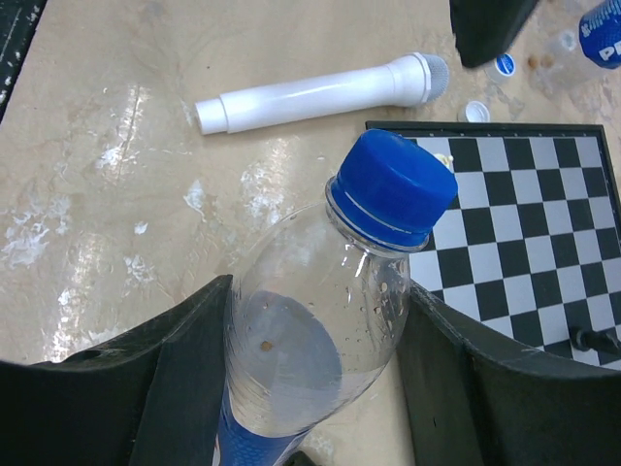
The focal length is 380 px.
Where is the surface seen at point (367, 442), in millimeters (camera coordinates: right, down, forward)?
(42, 173, 322)

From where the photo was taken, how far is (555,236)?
0.40 metres

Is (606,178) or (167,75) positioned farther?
(606,178)

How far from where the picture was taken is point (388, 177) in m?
0.09

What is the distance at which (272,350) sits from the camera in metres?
0.11

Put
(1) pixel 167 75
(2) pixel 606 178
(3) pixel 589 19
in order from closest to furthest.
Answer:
(1) pixel 167 75, (3) pixel 589 19, (2) pixel 606 178

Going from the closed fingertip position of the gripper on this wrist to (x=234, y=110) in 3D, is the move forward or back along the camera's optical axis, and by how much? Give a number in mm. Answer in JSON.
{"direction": "forward", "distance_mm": 145}

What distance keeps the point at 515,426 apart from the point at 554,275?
392mm

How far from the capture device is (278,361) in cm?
11.4

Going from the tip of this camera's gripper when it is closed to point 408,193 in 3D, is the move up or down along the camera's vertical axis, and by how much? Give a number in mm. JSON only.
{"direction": "up", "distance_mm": 28}

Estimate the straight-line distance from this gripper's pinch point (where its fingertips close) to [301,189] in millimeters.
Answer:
196

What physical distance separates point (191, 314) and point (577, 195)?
455 millimetres

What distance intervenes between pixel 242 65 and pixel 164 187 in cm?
12.9

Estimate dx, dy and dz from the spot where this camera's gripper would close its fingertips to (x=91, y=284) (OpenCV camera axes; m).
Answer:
(-0.162, 0.015, 0.123)

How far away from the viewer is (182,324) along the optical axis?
9.5cm

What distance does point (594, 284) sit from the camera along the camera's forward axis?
406 millimetres

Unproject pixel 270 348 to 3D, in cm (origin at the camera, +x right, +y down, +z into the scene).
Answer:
(-1.4, 3.2, 11.3)

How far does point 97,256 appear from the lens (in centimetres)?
27.6

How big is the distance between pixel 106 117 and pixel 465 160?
1.043 feet

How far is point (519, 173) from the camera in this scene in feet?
1.29

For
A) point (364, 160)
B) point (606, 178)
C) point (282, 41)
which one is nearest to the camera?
point (364, 160)

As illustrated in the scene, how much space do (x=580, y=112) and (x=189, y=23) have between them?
18.19 inches

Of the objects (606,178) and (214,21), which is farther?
(606,178)

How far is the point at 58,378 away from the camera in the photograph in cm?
4.7

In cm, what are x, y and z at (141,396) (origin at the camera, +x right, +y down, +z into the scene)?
(-3.2, 2.9, 6.9)

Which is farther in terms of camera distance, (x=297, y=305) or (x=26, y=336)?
(x=26, y=336)

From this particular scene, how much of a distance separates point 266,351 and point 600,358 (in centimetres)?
42.7
